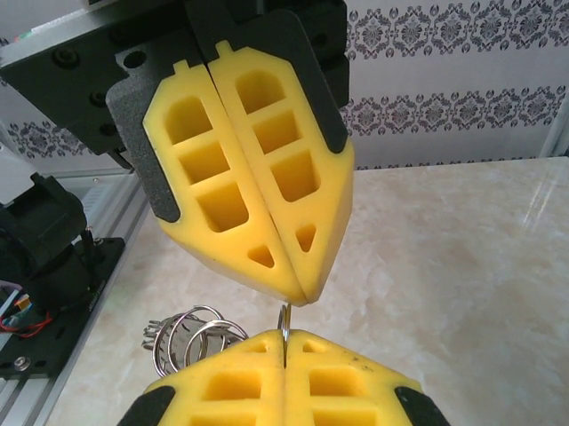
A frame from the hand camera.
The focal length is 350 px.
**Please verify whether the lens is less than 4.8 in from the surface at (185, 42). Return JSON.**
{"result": true}

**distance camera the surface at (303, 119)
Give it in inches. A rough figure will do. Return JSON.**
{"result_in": 3}

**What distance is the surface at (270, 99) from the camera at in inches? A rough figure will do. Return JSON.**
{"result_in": 4}

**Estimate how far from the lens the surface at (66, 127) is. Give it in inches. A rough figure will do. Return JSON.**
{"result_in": 4}

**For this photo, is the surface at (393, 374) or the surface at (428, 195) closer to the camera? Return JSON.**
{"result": "surface at (393, 374)"}

